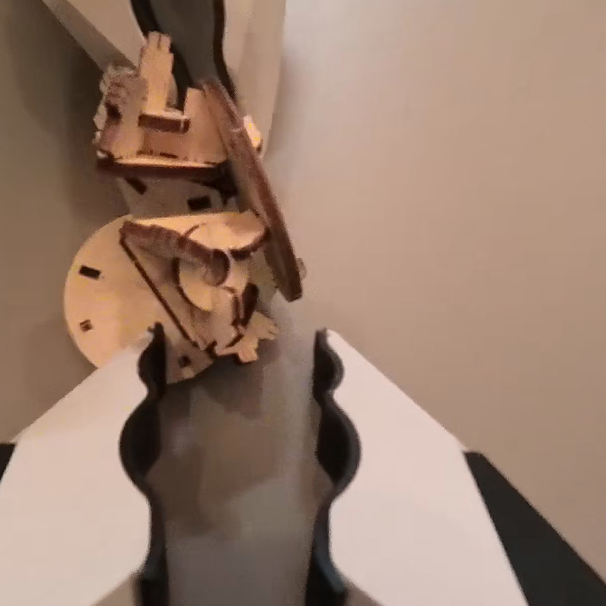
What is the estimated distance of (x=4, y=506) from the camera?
0.236ft

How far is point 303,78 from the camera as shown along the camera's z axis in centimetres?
18.2

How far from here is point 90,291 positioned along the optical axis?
156 mm

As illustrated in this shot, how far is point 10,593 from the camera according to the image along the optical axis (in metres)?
0.059

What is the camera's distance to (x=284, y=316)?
0.165 meters

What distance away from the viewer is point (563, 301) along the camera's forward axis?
174 mm

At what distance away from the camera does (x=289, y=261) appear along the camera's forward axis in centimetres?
11.5

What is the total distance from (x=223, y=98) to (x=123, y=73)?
25 millimetres

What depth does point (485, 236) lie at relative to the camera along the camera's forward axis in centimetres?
17.6

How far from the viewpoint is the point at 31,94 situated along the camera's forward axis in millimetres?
173

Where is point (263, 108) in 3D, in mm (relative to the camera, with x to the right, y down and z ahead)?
(-11, -44, 135)

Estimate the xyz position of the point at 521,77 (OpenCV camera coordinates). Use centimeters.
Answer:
(6.5, -6.7, 18.8)

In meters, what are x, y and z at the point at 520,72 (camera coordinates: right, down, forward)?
(0.065, -0.069, 0.188)
